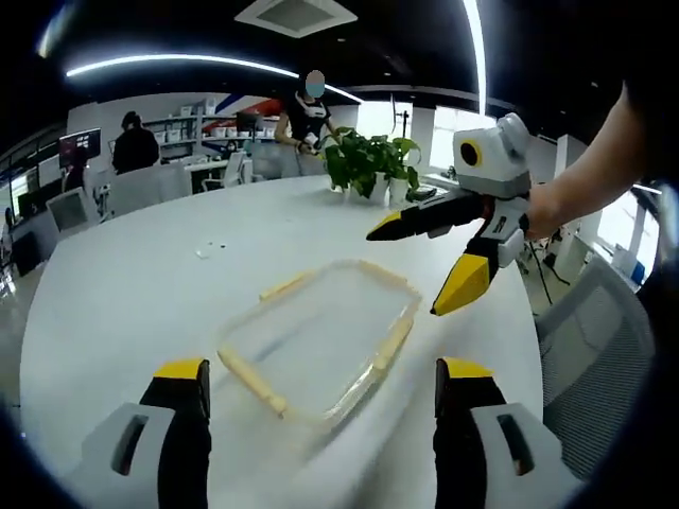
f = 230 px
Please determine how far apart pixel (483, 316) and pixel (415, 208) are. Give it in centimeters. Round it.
approximately 21 centimeters
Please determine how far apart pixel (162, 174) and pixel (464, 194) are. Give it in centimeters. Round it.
approximately 129 centimeters
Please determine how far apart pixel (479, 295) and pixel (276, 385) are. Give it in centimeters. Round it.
approximately 19 centimeters
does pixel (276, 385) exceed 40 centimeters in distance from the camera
no
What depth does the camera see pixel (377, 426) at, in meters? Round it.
approximately 0.15 meters
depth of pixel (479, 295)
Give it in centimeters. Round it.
approximately 13 centimeters
